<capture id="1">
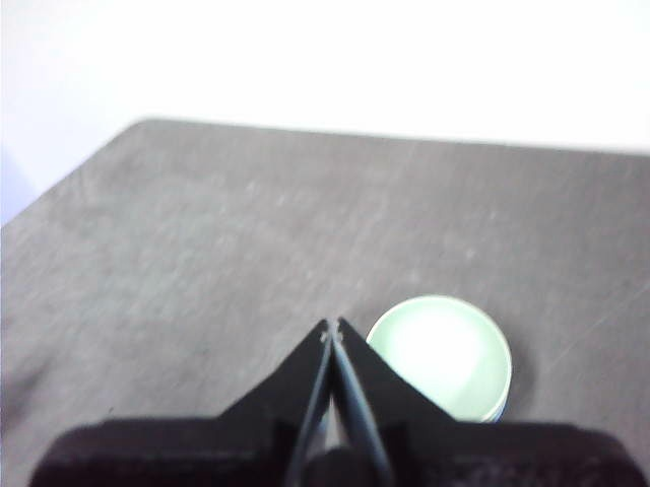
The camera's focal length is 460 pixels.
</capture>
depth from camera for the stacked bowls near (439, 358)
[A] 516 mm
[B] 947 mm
A

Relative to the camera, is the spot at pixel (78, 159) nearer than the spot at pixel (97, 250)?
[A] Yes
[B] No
B

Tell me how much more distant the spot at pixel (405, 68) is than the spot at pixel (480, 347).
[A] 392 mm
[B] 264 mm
B

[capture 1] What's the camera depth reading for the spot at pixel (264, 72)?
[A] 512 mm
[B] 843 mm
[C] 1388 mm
B

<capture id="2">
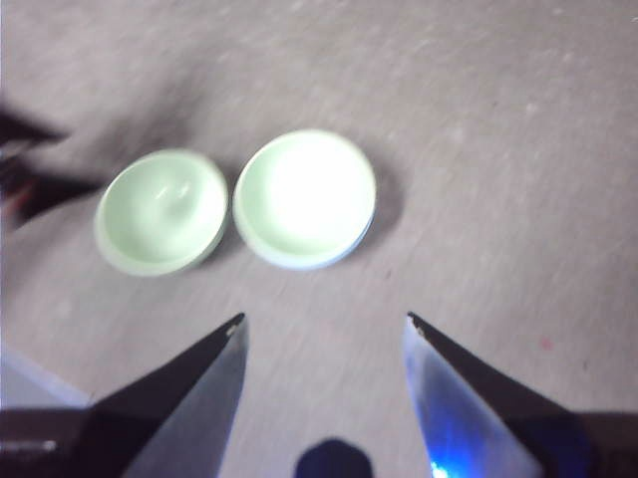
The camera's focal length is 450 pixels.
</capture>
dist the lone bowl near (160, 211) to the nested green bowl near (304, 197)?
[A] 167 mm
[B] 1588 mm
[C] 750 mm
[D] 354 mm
A

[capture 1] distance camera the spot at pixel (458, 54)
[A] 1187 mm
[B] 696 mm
B

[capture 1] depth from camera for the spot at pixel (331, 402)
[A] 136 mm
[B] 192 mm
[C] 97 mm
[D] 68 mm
A

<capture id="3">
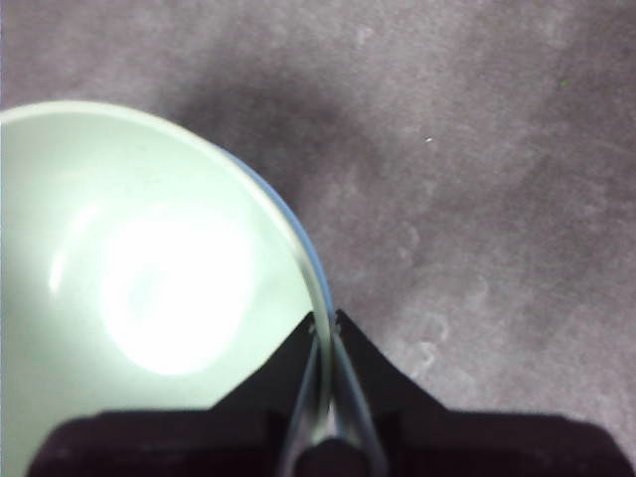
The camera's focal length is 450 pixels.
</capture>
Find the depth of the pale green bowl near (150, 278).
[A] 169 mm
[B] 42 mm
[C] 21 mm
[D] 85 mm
A

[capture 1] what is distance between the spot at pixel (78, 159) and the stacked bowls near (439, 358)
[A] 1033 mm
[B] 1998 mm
A

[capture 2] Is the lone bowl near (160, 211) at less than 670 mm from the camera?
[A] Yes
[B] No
A

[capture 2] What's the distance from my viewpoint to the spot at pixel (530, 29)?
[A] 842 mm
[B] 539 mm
B

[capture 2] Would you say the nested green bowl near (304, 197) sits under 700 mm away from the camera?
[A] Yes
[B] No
A

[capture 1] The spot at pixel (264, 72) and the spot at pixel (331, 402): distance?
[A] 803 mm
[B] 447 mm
A

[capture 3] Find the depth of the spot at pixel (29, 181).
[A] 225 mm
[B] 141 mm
B

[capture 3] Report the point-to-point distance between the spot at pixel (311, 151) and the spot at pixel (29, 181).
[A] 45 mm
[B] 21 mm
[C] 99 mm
C

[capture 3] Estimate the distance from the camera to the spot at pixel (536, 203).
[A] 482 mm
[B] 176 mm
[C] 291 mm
B

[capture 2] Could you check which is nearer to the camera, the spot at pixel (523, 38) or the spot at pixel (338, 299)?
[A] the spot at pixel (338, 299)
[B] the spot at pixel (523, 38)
A

